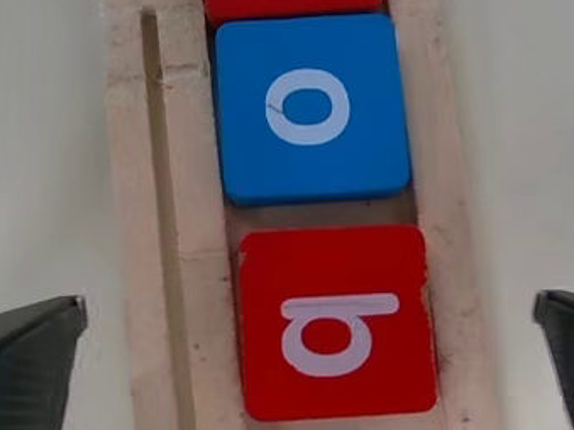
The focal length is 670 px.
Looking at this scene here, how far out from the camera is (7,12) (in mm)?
134

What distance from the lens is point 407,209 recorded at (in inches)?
4.41

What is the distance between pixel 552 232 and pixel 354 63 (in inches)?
2.01

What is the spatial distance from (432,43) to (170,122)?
4.8 centimetres

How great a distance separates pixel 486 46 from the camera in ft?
0.440

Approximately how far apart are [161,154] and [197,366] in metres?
0.036

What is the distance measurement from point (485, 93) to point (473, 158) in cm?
1.3

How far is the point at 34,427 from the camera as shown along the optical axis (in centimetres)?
7.9

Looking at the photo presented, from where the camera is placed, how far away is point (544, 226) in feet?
0.418

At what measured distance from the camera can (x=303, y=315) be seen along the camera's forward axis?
3.92 inches

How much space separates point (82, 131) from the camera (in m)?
0.131

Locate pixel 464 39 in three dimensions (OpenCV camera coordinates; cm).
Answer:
(3.5, -3.5, 13.5)

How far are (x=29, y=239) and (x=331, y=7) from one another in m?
0.069

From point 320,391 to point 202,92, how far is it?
0.177 ft

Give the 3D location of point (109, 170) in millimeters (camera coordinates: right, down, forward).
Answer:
(-34, -8, 129)

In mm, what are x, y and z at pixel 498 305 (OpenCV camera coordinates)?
(40, 17, 125)

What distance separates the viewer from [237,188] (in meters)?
0.107

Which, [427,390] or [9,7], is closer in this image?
[427,390]

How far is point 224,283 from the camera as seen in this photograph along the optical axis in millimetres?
108
